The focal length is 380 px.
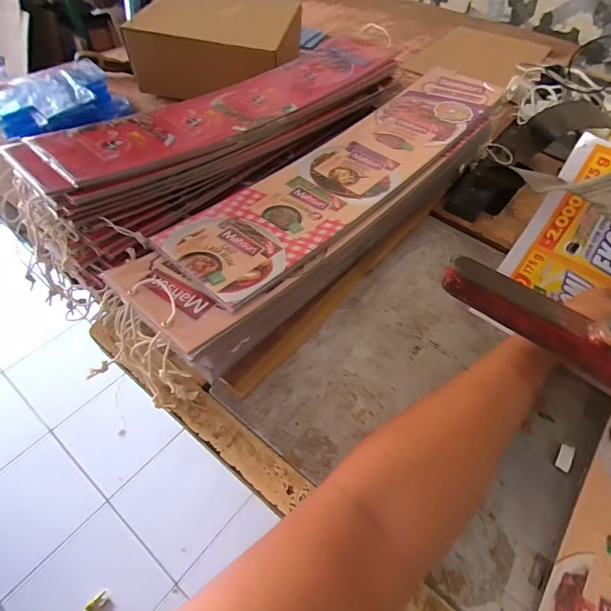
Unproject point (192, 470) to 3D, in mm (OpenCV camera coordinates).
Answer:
(-357, 521, 1220)

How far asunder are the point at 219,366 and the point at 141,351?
0.073 m

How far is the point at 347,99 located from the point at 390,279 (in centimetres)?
30.3

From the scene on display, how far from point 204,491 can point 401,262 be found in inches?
42.00

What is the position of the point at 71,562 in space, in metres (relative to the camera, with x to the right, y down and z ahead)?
(-0.641, 0.705, 1.068)

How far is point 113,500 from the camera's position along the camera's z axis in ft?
3.703

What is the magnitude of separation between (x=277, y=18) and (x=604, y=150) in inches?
24.82

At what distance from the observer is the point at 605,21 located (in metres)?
1.167

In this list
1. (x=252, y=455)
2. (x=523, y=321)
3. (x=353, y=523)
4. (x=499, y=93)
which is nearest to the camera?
(x=353, y=523)

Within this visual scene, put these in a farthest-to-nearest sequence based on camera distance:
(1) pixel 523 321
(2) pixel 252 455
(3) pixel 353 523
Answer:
(2) pixel 252 455 → (1) pixel 523 321 → (3) pixel 353 523

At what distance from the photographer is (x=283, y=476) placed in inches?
13.57

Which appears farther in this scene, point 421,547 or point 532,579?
point 532,579

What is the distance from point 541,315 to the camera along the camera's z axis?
29.7cm

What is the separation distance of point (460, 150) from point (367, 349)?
1.077 ft

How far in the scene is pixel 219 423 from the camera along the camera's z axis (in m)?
0.369

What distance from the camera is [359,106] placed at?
2.012 feet

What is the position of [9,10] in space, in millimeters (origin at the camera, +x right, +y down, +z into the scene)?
(-1450, -1449, 1900)

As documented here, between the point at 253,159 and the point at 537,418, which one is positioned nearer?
the point at 537,418

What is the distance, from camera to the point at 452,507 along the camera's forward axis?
0.279 meters

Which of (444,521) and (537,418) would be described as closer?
(444,521)

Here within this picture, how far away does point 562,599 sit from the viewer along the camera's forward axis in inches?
11.57

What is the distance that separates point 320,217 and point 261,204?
0.224 ft

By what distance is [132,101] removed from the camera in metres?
0.720
